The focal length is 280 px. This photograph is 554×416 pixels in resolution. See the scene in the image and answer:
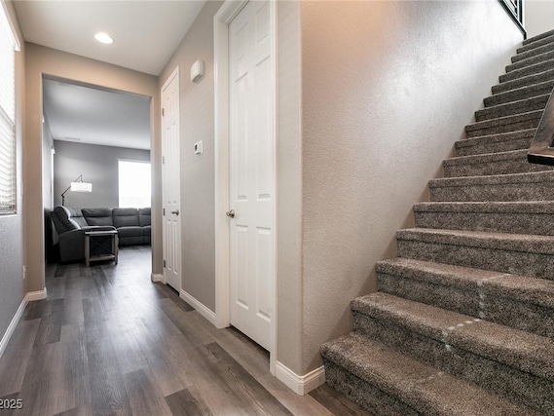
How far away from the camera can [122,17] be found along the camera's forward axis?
2.53m

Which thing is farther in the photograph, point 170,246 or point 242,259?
point 170,246

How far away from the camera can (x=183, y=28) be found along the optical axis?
106 inches

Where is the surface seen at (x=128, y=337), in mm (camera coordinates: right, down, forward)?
(-1059, 923, 2005)

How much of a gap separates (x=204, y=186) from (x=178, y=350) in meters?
1.24

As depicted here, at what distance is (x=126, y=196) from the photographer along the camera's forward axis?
26.4 feet

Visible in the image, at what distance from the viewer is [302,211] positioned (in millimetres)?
1372

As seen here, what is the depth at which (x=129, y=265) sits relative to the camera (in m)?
4.55

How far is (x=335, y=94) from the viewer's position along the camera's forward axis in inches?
59.4

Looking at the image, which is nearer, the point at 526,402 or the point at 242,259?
the point at 526,402

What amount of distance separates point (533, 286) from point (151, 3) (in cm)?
319

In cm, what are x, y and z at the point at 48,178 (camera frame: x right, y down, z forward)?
(-431, -55, 532)

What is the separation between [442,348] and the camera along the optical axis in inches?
47.4

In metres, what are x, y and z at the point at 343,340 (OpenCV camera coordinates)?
(0.35, 0.70, 1.47)

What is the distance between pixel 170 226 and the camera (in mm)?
3249

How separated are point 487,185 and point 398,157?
0.64 metres

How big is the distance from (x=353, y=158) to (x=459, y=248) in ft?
2.61

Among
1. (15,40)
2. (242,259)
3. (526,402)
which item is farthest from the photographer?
(15,40)

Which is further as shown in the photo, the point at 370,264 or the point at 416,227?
the point at 416,227

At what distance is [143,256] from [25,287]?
2.56 meters

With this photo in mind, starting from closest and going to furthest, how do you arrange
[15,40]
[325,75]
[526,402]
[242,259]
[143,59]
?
[526,402]
[325,75]
[242,259]
[15,40]
[143,59]

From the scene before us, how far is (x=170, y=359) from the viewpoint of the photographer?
171 cm

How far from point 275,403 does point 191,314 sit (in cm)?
135
